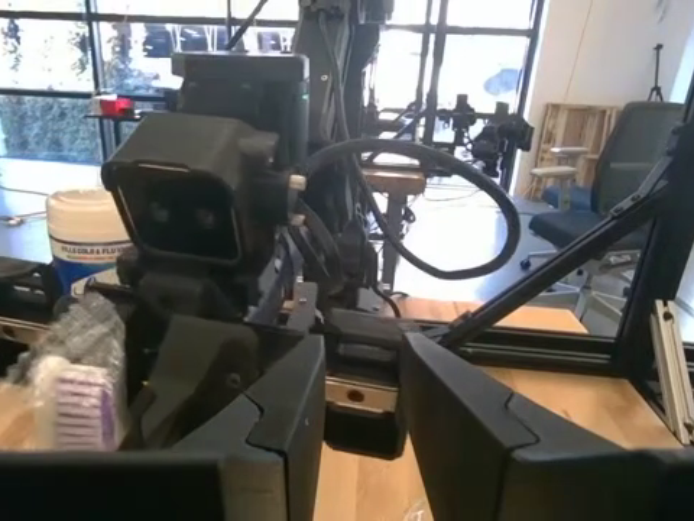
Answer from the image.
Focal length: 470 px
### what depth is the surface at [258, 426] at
6.3 cm.

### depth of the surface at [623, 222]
51.9 cm.

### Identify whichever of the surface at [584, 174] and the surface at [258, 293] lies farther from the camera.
The surface at [584, 174].

